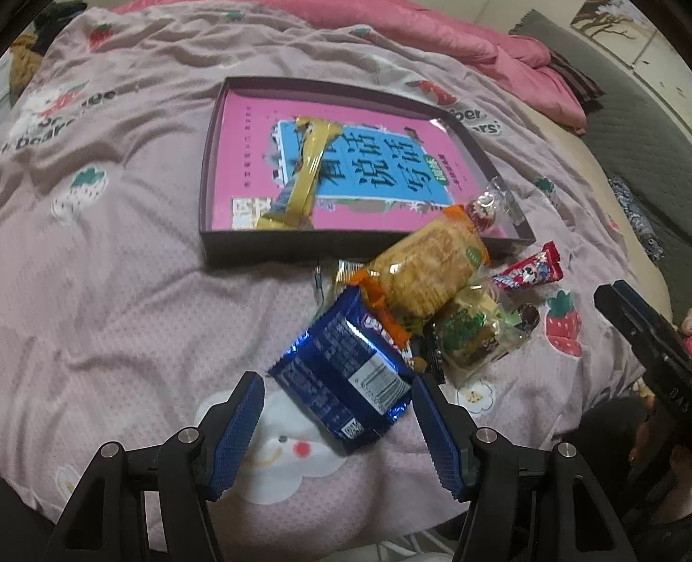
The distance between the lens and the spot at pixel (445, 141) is 33.6 centimeters.
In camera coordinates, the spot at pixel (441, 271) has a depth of 16.7 centimeters.
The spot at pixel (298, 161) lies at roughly 19.7 centimeters from the camera.
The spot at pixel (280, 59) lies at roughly 31.8 centimeters from the camera.
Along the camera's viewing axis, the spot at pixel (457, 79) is 46.9 centimeters out.
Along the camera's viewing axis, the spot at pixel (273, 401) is 14.6 centimeters out.
